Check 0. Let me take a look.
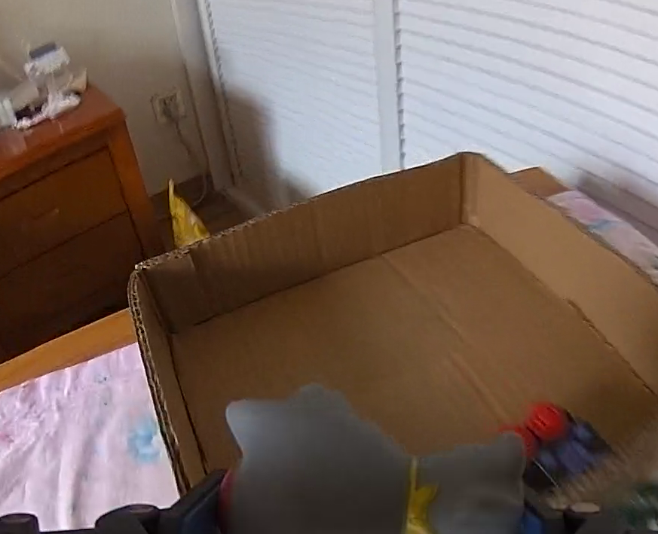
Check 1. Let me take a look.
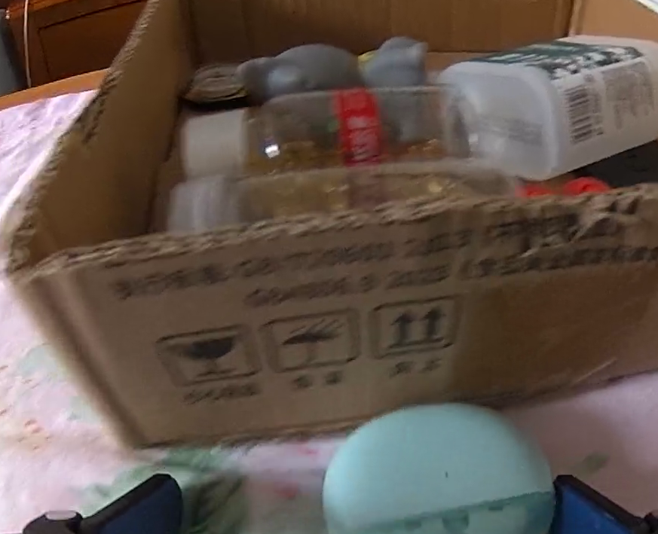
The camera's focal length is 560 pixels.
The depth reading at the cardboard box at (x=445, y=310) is 13 centimeters.
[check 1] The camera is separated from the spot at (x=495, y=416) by 13 centimeters.
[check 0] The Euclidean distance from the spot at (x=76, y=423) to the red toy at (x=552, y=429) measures 29 centimeters.
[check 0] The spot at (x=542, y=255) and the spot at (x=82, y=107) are 100 centimeters apart.
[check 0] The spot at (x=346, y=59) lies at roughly 91 centimeters from the camera.
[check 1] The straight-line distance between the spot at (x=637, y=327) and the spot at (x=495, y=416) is 5 centimeters.
